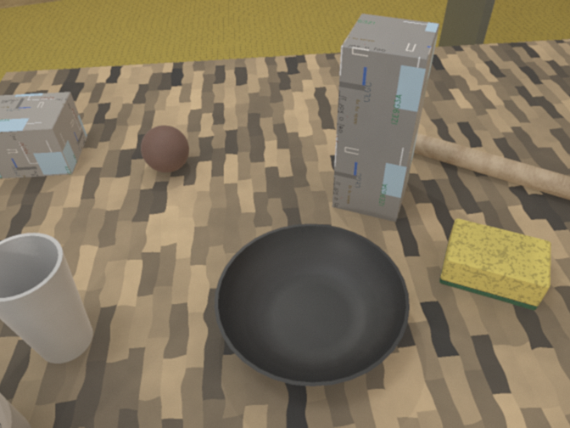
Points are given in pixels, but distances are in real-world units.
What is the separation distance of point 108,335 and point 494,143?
0.514 m

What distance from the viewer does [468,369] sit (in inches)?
15.79

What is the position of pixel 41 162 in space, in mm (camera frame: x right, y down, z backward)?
(-293, -62, -583)

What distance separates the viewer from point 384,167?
1.574ft

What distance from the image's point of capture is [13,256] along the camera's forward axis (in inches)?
15.24

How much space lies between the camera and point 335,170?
0.505 metres

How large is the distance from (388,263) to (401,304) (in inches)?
1.72

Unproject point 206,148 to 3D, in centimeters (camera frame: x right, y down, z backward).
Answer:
(-10.3, -8.6, -63.1)

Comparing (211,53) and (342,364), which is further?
(211,53)

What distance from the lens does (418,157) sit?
60.5cm

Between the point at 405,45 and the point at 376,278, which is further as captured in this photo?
the point at 376,278

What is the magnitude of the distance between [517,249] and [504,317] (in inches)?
2.54

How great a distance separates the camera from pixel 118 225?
535 mm

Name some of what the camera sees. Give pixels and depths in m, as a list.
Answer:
- box [10,136]: 0.555 m
- sponge [497,264]: 0.431 m
- bowl [311,305]: 0.447 m

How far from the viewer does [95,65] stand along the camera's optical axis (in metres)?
2.588

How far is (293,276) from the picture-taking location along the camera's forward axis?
47.1 cm

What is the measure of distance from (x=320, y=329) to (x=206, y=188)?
23.4cm
